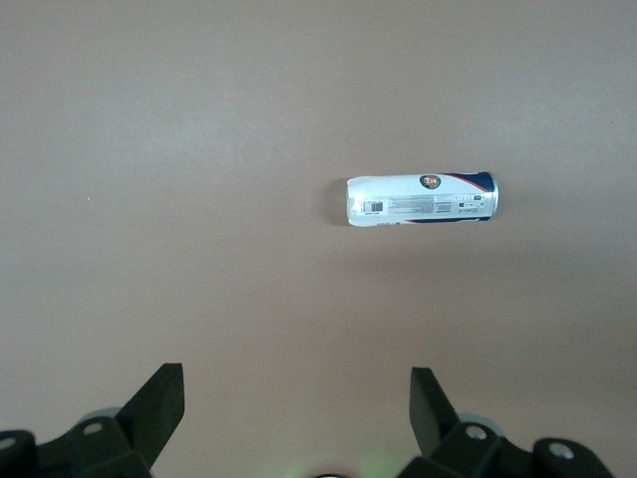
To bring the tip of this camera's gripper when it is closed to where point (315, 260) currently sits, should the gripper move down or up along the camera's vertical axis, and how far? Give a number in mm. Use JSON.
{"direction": "up", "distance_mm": 34}

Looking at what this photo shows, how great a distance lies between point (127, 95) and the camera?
1.918 feet

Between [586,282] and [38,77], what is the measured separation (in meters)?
0.933

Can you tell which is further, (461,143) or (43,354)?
(43,354)

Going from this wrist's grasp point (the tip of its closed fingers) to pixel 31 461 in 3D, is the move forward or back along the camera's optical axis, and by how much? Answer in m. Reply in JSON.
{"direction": "back", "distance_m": 0.068}

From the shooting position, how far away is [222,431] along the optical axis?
0.700 meters

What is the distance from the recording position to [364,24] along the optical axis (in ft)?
1.849

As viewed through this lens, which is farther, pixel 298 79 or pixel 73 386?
pixel 73 386

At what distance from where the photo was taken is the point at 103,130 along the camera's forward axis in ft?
1.953

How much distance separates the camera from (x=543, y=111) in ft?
1.928

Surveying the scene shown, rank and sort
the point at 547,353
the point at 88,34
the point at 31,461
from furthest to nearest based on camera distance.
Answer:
the point at 547,353, the point at 88,34, the point at 31,461

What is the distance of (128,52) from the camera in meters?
0.573

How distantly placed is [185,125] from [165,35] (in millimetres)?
132

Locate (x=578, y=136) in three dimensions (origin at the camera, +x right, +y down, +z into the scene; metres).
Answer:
(0.401, -0.166, 0.595)

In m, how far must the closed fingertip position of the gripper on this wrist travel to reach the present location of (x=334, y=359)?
0.527

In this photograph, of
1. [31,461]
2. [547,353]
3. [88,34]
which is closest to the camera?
[31,461]

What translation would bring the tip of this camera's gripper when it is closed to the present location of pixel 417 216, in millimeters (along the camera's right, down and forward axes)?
(148, -100, 390)

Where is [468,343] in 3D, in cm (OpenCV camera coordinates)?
(25.3, 17.2, 66.4)

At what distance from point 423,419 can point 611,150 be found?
660 millimetres

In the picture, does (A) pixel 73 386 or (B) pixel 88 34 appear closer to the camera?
(B) pixel 88 34

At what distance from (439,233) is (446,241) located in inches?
0.71

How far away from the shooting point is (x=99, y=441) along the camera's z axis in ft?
0.323

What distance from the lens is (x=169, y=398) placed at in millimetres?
137

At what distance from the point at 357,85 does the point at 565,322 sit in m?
0.528

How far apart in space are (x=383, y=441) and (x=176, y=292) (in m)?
0.459

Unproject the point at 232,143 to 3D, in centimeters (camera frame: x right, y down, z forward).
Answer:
(-13.9, -15.4, 59.9)

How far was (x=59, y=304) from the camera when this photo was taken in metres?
0.652
